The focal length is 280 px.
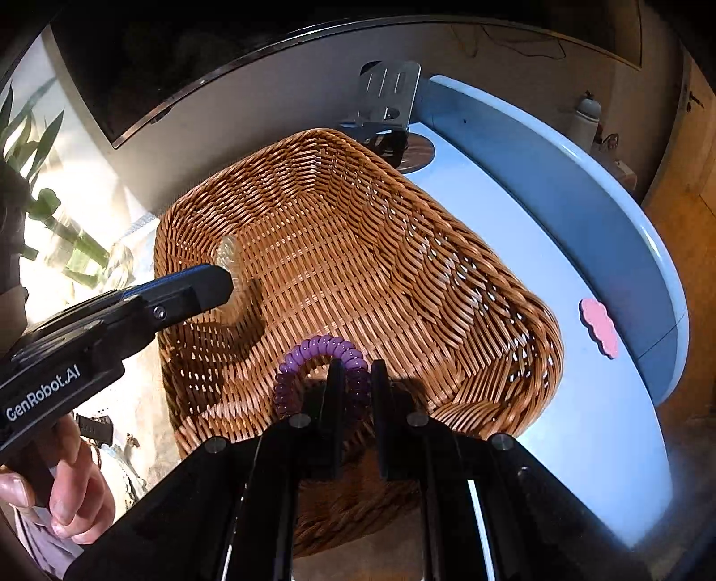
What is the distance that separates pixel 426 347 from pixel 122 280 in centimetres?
41.8

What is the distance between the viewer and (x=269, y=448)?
0.216ft

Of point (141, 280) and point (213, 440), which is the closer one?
point (213, 440)

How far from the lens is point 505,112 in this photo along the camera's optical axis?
0.586 ft

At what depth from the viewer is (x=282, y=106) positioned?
298 millimetres

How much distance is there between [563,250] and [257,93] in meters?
0.396

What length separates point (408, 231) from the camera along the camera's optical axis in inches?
6.85

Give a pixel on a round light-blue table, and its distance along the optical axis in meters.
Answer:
(555, 252), 0.189 meters

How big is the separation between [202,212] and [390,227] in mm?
185

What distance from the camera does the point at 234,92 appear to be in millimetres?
259

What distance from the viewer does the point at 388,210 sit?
0.611ft

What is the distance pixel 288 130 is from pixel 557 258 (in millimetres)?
368

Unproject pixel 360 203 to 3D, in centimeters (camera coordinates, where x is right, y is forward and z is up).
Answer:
(0.3, 21.2, 7.5)

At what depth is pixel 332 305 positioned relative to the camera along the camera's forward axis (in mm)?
191

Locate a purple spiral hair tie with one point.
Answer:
(321, 350)

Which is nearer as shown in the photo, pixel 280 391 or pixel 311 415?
pixel 311 415

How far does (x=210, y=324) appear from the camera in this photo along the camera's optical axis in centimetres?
17.5

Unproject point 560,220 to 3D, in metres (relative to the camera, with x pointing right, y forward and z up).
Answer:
(0.172, 0.179, 0.065)
